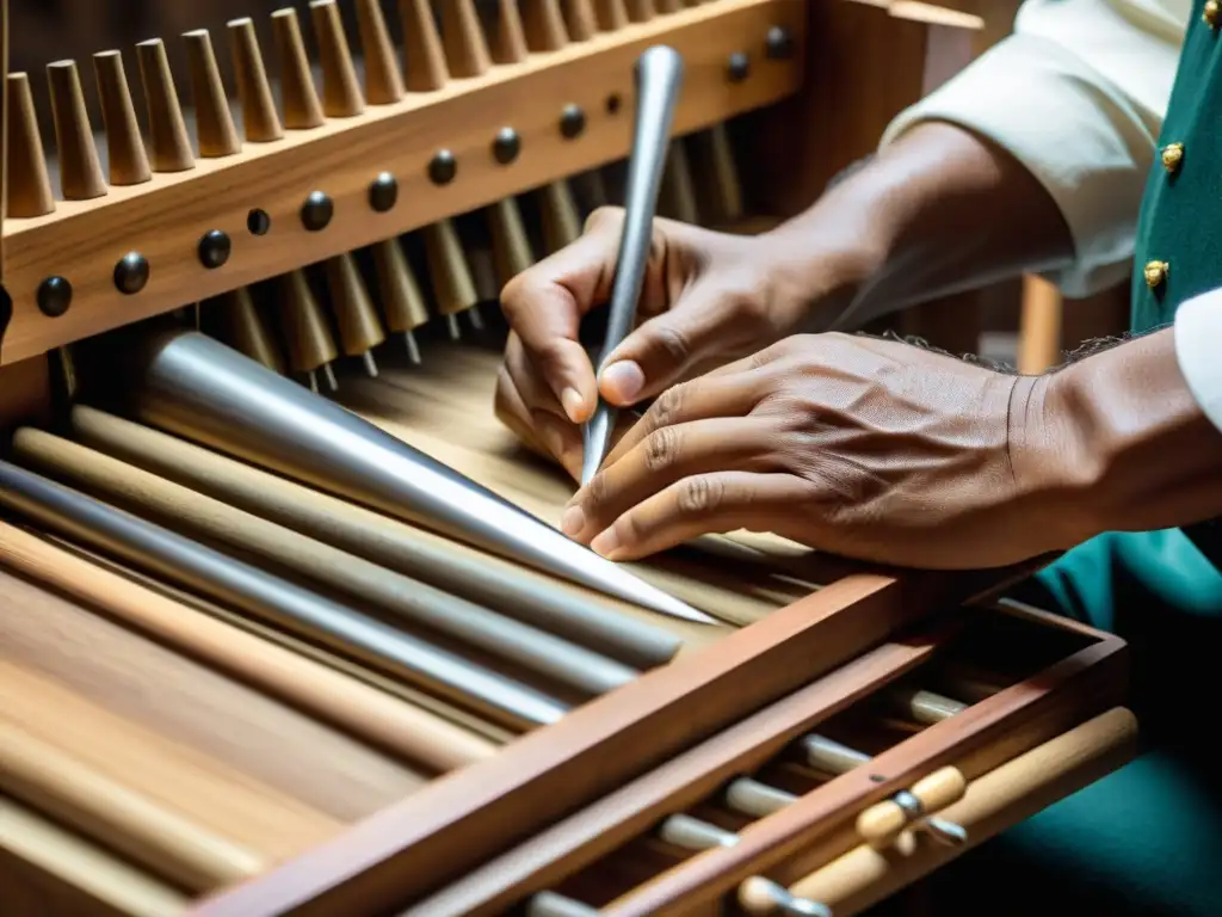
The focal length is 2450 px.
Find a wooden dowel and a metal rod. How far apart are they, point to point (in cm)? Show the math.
Wooden dowel: pixel (316, 560), depth ≈ 83.3 cm
Metal rod: pixel (344, 456), depth ≈ 89.0 cm
Difference across the image ≈ 3.6 cm
Depth difference = 89.0 - 83.3 = 5.7 cm
Distance = sqrt(difference across the image^2 + depth difference^2) = sqrt(3.6^2 + 5.7^2) = 6.7 cm
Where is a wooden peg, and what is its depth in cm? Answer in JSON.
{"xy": [73, 135], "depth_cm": 90.3}
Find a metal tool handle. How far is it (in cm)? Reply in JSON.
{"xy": [637, 221], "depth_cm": 99.5}
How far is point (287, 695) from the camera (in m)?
0.780
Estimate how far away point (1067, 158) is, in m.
1.117
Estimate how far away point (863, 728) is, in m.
0.837
